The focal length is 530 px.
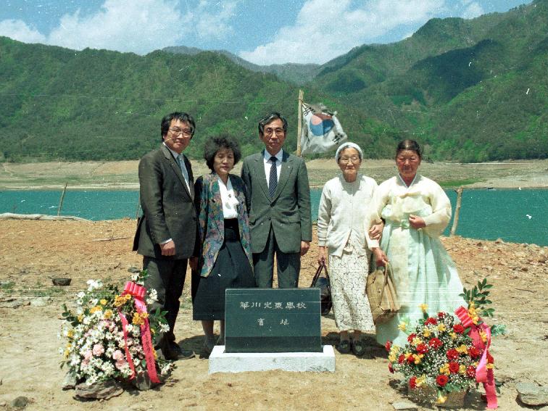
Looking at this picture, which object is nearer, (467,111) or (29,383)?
(29,383)

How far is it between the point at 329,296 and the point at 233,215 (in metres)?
1.37

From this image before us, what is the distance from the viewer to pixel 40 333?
5074mm

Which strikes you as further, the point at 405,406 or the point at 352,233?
the point at 352,233

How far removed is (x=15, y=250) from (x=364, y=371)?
8.14 meters

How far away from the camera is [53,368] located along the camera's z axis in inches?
160

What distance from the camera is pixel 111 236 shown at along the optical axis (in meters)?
11.0

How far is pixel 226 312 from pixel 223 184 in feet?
3.08

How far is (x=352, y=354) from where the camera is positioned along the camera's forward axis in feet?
14.2

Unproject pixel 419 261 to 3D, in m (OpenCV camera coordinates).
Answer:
(1.11, 0.43, 4.02)

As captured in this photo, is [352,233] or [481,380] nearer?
[481,380]

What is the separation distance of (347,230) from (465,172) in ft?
186

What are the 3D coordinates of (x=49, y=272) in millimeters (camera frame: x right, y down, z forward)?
(-3445, 1036, 8269)

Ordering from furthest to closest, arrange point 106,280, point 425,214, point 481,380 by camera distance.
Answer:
point 106,280, point 425,214, point 481,380

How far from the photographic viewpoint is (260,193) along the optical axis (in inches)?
161

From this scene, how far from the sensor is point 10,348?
4.62 meters

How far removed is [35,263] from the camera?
8972 millimetres

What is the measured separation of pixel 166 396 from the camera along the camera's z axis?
11.3 feet

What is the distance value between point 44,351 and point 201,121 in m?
74.7

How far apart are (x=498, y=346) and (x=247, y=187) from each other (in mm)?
2682

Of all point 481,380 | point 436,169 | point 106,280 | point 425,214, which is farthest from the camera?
point 436,169

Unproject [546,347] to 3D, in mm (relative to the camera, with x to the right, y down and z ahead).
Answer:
(2429, 1268, 4681)

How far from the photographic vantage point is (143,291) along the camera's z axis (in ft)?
12.2
